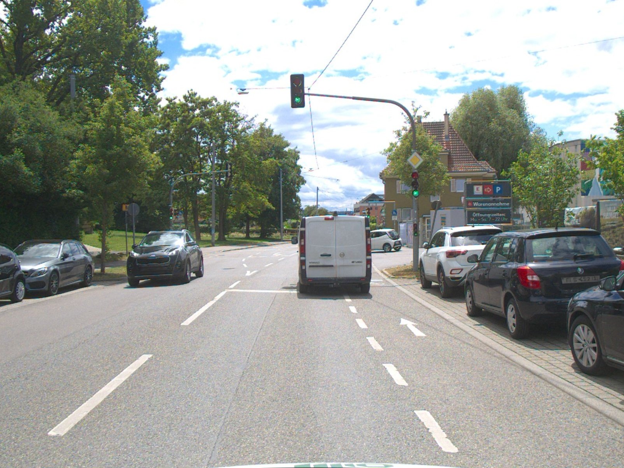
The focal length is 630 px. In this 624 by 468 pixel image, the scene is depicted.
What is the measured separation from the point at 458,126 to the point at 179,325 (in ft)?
226

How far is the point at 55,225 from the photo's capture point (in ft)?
89.8

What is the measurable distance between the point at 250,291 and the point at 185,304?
9.87 ft

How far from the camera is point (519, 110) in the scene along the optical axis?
256 ft

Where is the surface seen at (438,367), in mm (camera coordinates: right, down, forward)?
(1469, 1474, 7305)

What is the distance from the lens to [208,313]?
38.7 ft

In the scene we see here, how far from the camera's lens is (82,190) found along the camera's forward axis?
88.6ft

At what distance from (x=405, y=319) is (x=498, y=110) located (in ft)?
221

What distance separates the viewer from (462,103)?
250 feet

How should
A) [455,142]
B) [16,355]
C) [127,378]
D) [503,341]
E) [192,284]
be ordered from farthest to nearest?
[455,142] > [192,284] > [503,341] > [16,355] > [127,378]

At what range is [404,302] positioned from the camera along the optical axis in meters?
14.0

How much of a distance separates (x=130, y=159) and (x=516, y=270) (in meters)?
18.3

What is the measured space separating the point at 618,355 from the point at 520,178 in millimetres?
17041

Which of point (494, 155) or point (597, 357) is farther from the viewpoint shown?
point (494, 155)

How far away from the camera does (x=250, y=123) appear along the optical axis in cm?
7952

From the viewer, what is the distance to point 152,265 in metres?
19.5

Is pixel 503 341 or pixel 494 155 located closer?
pixel 503 341

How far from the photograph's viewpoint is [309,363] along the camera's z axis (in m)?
7.48

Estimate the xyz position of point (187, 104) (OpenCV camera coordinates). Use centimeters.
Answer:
(-1424, -1403, 7168)

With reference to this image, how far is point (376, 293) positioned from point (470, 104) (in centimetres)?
6230

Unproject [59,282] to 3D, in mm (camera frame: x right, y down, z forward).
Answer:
(-7042, 1291, 17582)

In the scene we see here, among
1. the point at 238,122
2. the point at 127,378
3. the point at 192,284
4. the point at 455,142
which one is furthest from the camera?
the point at 238,122
